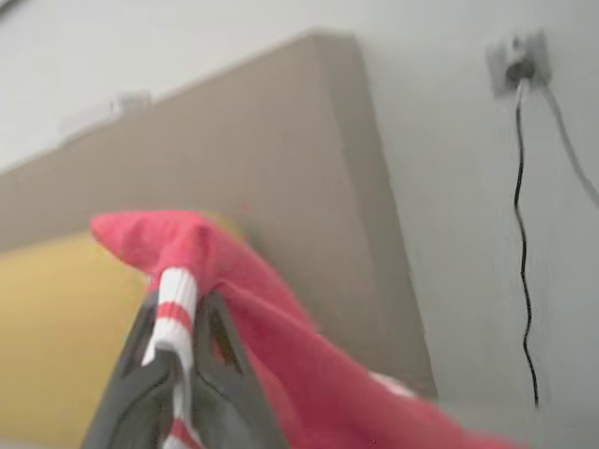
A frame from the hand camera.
Prompt: What is the depth value of the garment at 336,403?
(A) 5.8 inches
(B) 12.2 inches
(C) 2.8 inches
Response: A

Prompt: Who's farther from the camera here, the surface at 229,108 or the surface at 55,344?
(A) the surface at 55,344
(B) the surface at 229,108
Response: B

Prompt: Would you say the surface at 580,129 or the surface at 229,1 is farther from the camera?
(A) the surface at 580,129
(B) the surface at 229,1
Response: B

Prompt: The surface at 580,129 to the garment at 336,403, how far?
(A) 37.0 inches
(B) 19.5 inches
Response: A

Prompt: How far does the surface at 60,274 lie from the point of view of this shot?
(A) 46.2 inches
(B) 29.1 inches
Response: B

Prompt: What is the depth value of the surface at 124,159?
(A) 19.4 inches
(B) 38.7 inches
Response: B

Prompt: Estimate the distance between the camera and the surface at 510,410.
(A) 24.3 inches
(B) 37.4 inches
Response: A

